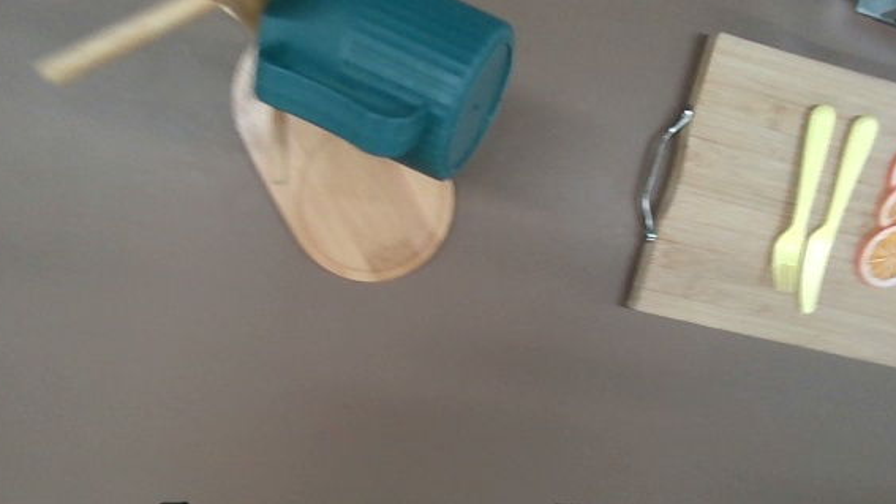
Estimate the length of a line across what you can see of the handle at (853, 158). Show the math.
Physical size ≈ 9.6 cm
Edge pixels: (828, 227), (869, 117)
Apparent size = √((869 - 828)² + (227 - 117)²) = 117 px
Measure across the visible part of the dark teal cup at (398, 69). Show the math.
Physical size ≈ 11.9 cm
Edge pixels: (265, 10), (495, 113)
Apparent size = √((495 - 265)² + (113 - 10)²) = 252 px
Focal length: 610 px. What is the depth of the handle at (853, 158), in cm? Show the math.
Distance = focal length × physical size / apparent size = 610 × 9.6 / 117 = 50.1 cm
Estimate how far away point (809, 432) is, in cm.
60.4
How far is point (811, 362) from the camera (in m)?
0.587
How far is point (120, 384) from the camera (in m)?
0.529
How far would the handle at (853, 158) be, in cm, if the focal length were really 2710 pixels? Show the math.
Distance = focal length × physical size / apparent size = 2710 × 9.6 / 117 = 222.4 cm
